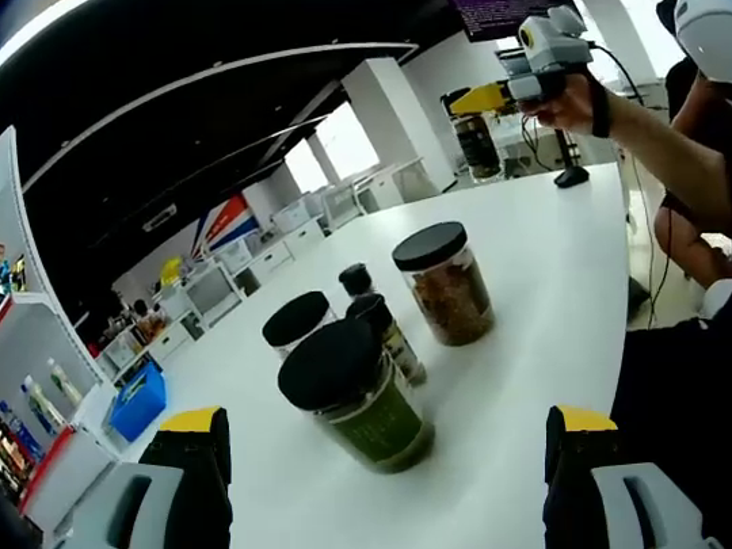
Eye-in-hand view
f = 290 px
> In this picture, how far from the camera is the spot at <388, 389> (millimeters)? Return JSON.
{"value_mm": 189}
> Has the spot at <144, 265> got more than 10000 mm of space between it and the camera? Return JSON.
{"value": false}
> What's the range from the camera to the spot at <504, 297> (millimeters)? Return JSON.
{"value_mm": 343}
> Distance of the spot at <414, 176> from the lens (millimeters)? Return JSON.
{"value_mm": 3893}
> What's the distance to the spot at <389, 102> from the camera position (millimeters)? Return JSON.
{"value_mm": 3717}
